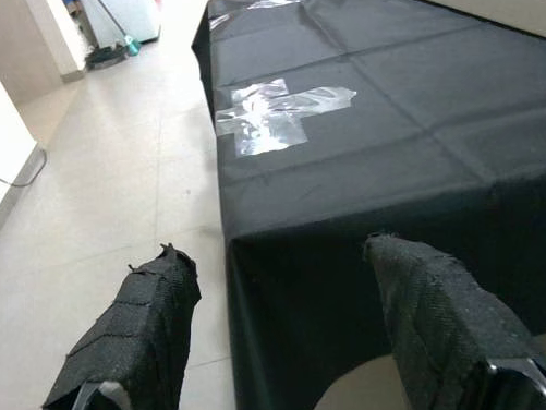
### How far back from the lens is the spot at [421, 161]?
About 27.8 centimetres

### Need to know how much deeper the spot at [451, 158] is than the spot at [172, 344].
About 19.2 centimetres

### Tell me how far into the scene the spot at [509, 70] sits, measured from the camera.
About 36.3 centimetres

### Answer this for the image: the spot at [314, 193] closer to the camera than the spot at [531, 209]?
No

